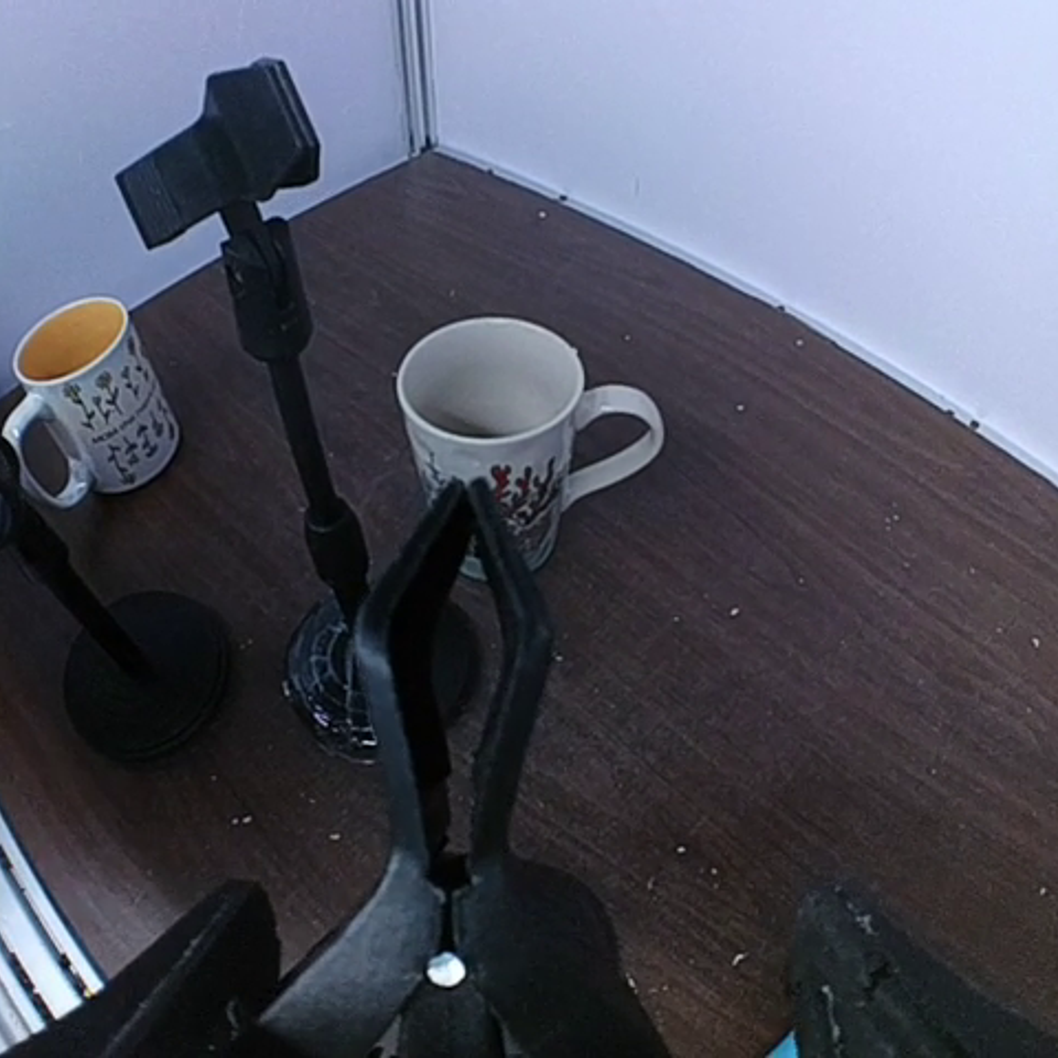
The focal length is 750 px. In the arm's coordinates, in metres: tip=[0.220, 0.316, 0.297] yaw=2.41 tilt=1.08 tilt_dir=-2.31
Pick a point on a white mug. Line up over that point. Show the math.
White mug: pixel (492, 397)
Where the gripper would land: (532, 924)
Offset right in the picture ≈ -0.018 m
Offset up in the picture ≈ 0.304 m
Picture right, in the arm's axes = (cos(yaw), sin(yaw)) = (cos(2.41), sin(2.41)) = (-0.744, 0.668)
Picture up, in the arm's axes = (-sin(yaw), cos(yaw)) = (-0.668, -0.744)
Move = offset right · picture right + offset up · picture up = -0.018 · (-0.744, 0.668) + 0.304 · (-0.668, -0.744) = (-0.190, -0.238) m
Goal = tip + move = (0.220, 0.316) + (-0.190, -0.238) = (0.030, 0.078) m
Distance to move = √((-0.190)² + (-0.238)²) = 0.305 m
Lined up before moving (within 0.02 m)? 0.305 ≥ 0.02, so no
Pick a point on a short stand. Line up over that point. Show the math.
Short stand: pixel (148, 660)
Where the gripper would land: (532, 924)
Offset right in the picture ≈ -0.223 m
Offset up in the picture ≈ 0.172 m
Picture right, in the arm's axes = (cos(yaw), sin(yaw)) = (cos(2.41), sin(2.41)) = (-0.744, 0.668)
Picture up, in the arm's axes = (-sin(yaw), cos(yaw)) = (-0.668, -0.744)
Move = offset right · picture right + offset up · picture up = -0.223 · (-0.744, 0.668) + 0.172 · (-0.668, -0.744) = (0.051, -0.277) m
Goal = tip + move = (0.220, 0.316) + (0.051, -0.277) = (0.271, 0.039) m
Distance to move = √(0.051² + (-0.277)²) = 0.282 m
Lined up before moving (within 0.02 m)? 0.282 ≥ 0.02, so no
